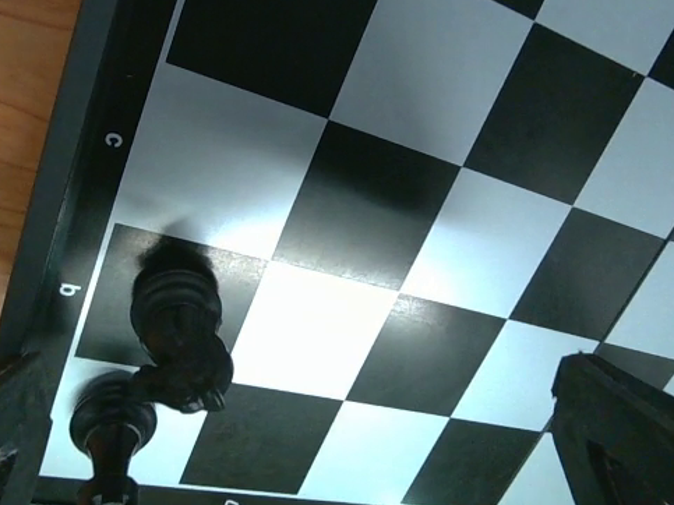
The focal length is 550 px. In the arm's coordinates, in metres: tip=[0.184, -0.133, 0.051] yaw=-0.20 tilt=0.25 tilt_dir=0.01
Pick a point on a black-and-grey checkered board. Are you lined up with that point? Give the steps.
Black-and-grey checkered board: pixel (447, 110)
Where the gripper would land: (273, 309)
Error right in the image ≈ 0.036 m
Error up in the image ≈ 0.041 m
Image right, in the arm's axes = (cos(yaw), sin(yaw)) = (cos(-0.20), sin(-0.20)) = (0.980, -0.199)
Image up, in the arm's axes = (-sin(yaw), cos(yaw)) = (0.199, 0.980)
Move = error right × image right + error up × image up = 0.036 × (0.980, -0.199) + 0.041 × (0.199, 0.980) = (0.043, 0.033) m
New position = tip + move = (0.184, -0.133) + (0.043, 0.033) = (0.227, -0.100) m
Length of the move = √(0.043² + 0.033²) = 0.054 m
Lined up (within 0.02 m)? 0.054 ≥ 0.02, so no
